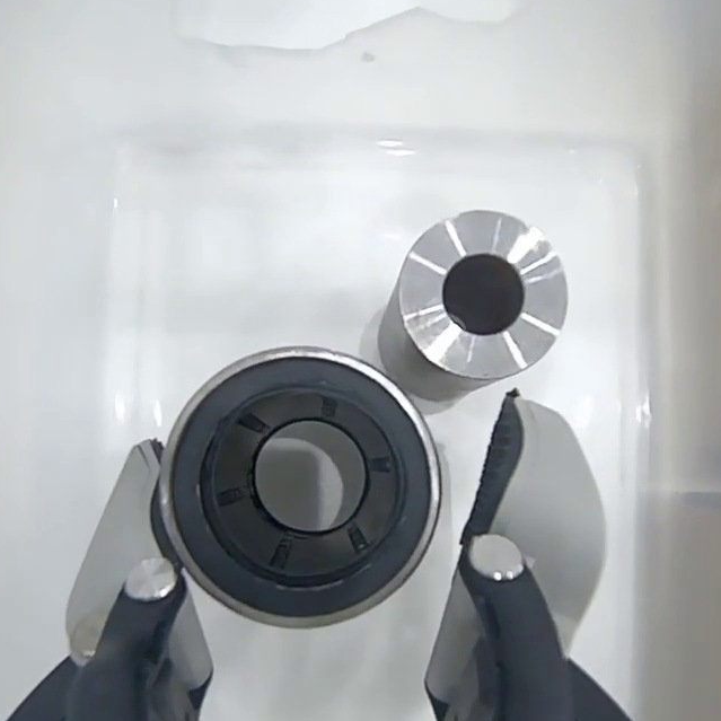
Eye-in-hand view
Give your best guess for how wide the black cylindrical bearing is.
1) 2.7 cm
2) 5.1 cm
2
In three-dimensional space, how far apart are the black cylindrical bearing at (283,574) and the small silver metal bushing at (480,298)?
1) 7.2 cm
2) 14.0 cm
1
